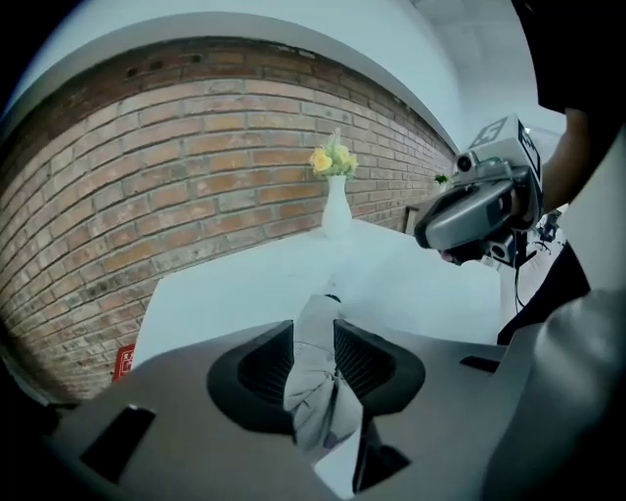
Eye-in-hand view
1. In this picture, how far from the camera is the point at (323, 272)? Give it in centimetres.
I'd estimate 33 centimetres.
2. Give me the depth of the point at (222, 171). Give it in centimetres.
Somewhere near 34 centimetres.
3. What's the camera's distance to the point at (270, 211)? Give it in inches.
About 18 inches from the camera.
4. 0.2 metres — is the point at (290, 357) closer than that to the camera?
yes
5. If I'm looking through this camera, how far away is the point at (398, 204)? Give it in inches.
Its depth is about 34 inches.
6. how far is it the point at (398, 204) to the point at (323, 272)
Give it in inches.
Somewhere around 33 inches.
